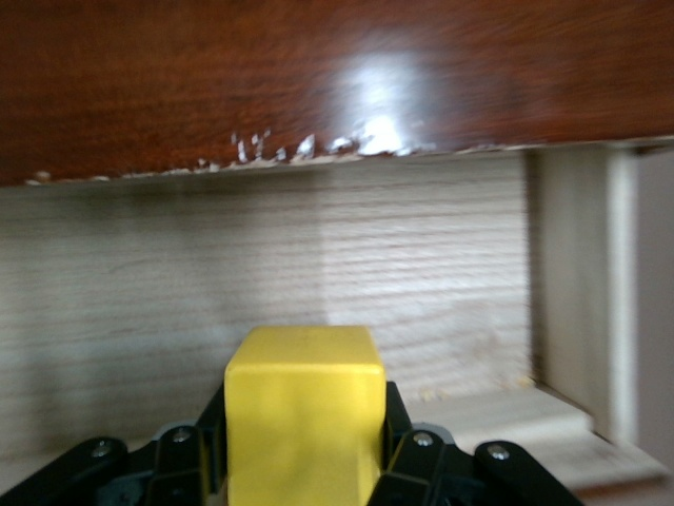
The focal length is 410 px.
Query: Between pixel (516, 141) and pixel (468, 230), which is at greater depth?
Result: pixel (468, 230)
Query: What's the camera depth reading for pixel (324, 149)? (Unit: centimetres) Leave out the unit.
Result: 12.7
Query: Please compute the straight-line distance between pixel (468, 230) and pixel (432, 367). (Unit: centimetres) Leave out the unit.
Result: 7.9
